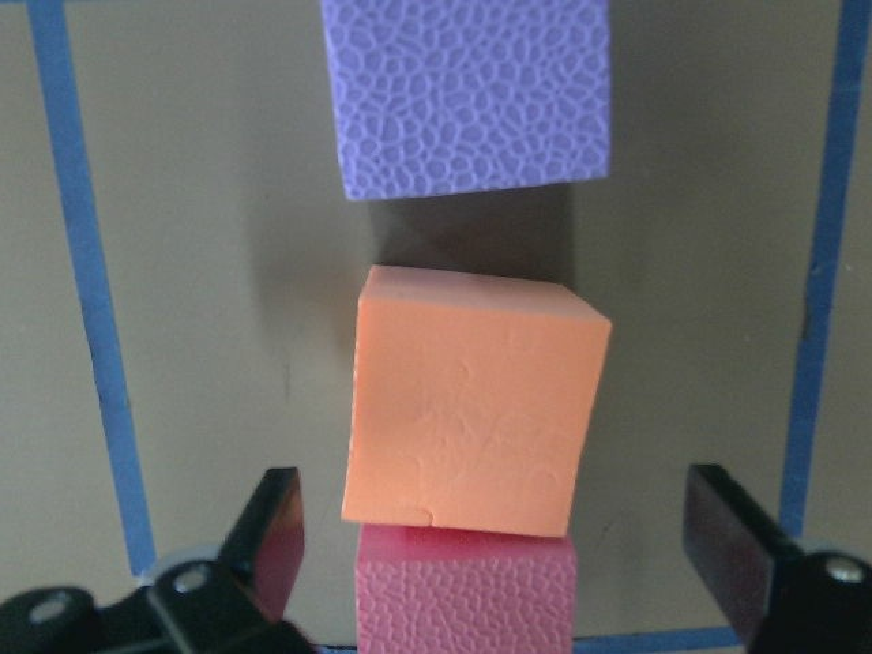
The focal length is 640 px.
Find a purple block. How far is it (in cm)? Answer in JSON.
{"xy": [461, 96], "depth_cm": 13.4}
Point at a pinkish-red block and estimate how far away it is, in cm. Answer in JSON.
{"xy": [440, 592], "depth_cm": 17.3}
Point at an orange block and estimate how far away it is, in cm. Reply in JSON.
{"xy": [480, 367], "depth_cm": 15.6}
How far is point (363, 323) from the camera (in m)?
0.151
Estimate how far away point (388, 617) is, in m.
0.174
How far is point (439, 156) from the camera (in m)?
0.137
